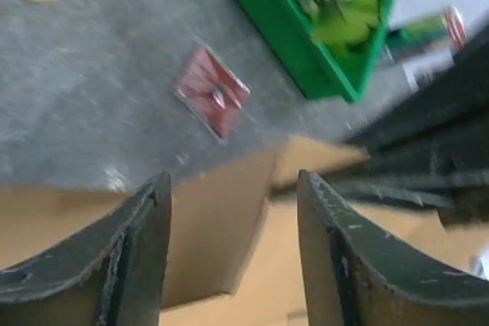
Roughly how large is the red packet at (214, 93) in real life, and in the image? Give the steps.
True size ≈ 7.1 cm
Edge pixels: (186, 65), (238, 117)
Apparent size = √((238 - 186)² + (117 - 65)²) = 74 px
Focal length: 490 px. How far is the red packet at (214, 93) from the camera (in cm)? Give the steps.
Distance = focal length · true size / apparent size = 490 · 7.1 / 74 = 47.0 cm
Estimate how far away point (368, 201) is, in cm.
22.0
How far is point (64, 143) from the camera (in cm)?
33.4
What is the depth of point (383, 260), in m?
0.08
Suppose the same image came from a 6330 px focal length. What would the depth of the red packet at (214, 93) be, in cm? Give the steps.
Distance = focal length · true size / apparent size = 6330 · 7.1 / 74 = 607.3 cm
